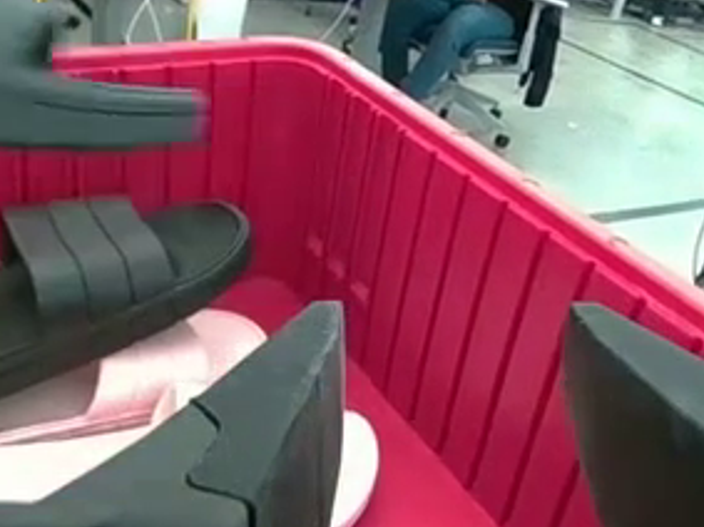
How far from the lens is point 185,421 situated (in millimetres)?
73

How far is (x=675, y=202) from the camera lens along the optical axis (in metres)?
3.388

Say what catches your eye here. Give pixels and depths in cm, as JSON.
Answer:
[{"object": "black slide", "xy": [23, 316], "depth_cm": 46.4}]

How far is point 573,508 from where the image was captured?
433mm

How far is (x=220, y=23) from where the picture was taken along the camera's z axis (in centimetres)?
313.1

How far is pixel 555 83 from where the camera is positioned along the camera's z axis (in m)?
4.563

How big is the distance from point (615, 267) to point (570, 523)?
0.146 m

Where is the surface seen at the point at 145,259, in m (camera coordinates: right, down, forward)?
(-0.117, -0.003, 0.464)

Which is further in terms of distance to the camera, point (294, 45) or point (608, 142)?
point (608, 142)

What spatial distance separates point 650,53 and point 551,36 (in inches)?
94.63

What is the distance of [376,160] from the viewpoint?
524 millimetres

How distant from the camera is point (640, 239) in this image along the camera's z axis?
3022 millimetres

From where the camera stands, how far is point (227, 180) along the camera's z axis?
23.76 inches

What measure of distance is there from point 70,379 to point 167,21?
8.478 feet

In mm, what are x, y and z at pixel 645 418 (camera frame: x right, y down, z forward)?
(29, 15, 80)

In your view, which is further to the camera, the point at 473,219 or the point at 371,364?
the point at 371,364

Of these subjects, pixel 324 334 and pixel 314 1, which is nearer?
pixel 324 334

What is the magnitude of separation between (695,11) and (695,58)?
2.590ft
